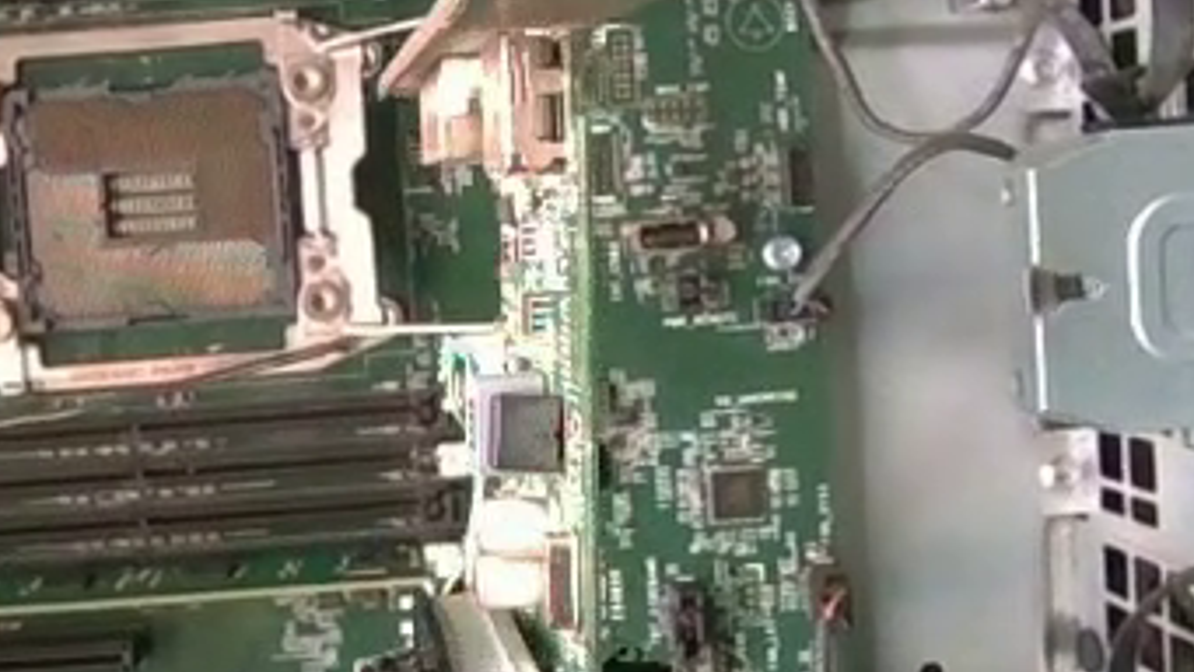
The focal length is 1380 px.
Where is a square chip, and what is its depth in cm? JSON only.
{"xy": [737, 491], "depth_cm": 30.1}
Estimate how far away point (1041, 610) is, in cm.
32.0
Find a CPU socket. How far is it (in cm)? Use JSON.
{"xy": [152, 218], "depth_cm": 29.3}
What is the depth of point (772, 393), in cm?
30.0
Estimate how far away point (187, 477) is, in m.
0.295
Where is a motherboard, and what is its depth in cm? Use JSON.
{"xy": [12, 383], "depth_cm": 29.2}
